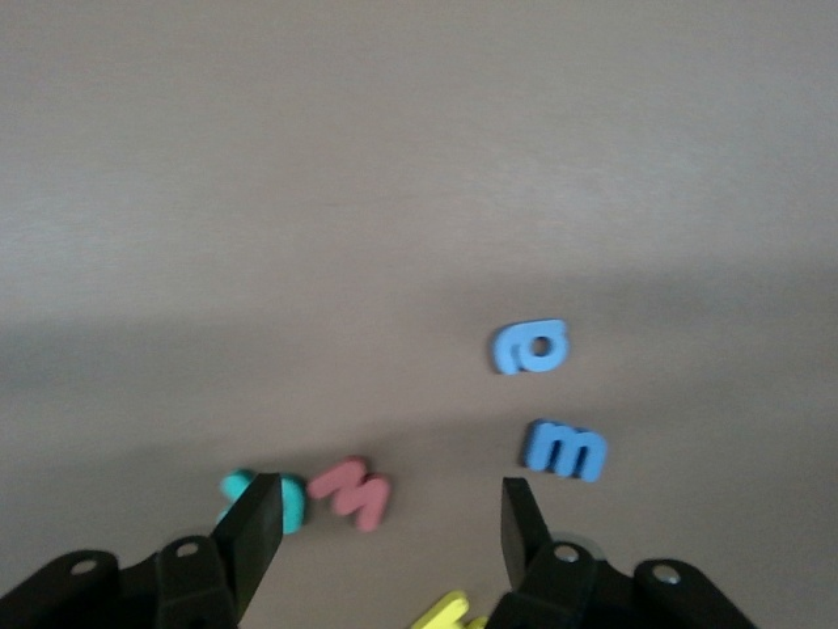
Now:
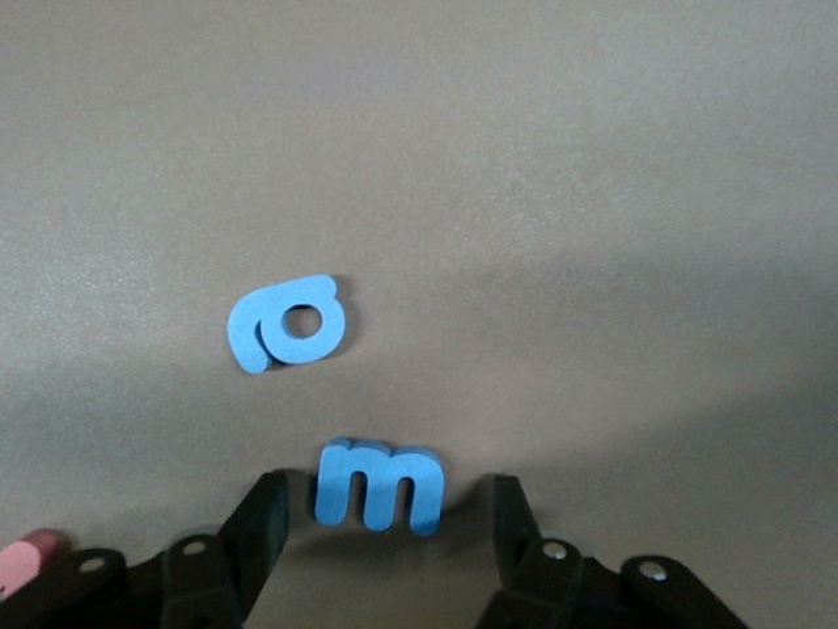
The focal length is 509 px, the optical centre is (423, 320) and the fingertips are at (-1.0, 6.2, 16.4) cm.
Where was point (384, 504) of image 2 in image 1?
[569, 461]
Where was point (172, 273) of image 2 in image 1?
[457, 309]
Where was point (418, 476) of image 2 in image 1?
[592, 446]
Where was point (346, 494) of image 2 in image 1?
[548, 453]
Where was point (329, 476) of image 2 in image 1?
[540, 441]
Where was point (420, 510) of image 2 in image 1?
[590, 467]
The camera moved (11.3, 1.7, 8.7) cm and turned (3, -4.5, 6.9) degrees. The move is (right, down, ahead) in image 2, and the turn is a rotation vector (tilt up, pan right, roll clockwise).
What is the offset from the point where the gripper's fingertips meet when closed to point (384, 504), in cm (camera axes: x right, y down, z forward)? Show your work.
Match in image 1: (569, 461)
Lens distortion: small
Without the rotation = (569, 461) rotated by (-3, 4.5, -6.9) degrees = (634, 472)
Parallax in x = 634 - 384 = 250 px
Pixels from centre = 634 - 423 = 211 px
Depth = (focal length * move right - pixels from centre * move ahead) / parallax = (509 * 11.3 - 211 * 8.7) / 250 = (5751.7 - 1835.7) / 250 = 3916 / 250 = 15.7 cm
Right of the camera = (x - centre x) * depth / focal length = (384 - 423) * 15.7 / 509 = -1.2 cm
Down from the camera = (y - centre y) * depth / focal length = (504 - 320) * 15.7 / 509 = 5.7 cm
From the fingertips = (right, down, depth) - fingertips = (-1.2, 5.7, 15.7) - (-1.0, 6.2, 16.4) = (-0.2, -0.5, -0.7) cm
Between the fingers? yes
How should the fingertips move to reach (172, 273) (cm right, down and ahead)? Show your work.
Match in image 1: (457, 309)
Lens distortion: small
Without the rotation = (457, 309) rotated by (-3, 4.5, -6.9) degrees = (497, 329)
Parallax in x = 497 - 172 = 325 px
Pixels from centre = 497 - 423 = 74 px
Depth = (focal length * move right - pixels from centre * move ahead) / parallax = (509 * 11.3 - 74 * 8.7) / 325 = (5751.7 - 643.8) / 325 = 5107.9 / 325 = 15.7 cm
Right of the camera = (x - centre x) * depth / focal length = (172 - 423) * 15.7 / 509 = -7.7 cm
Down from the camera = (y - centre y) * depth / focal length = (273 - 320) * 15.7 / 509 = -1.4 cm
From the fingertips = (right, down, depth) - fingertips = (-7.7, -1.4, 15.7) - (-1.0, 6.2, 16.4) = (-6.7, -7.6, -0.7) cm
Between the fingers? no
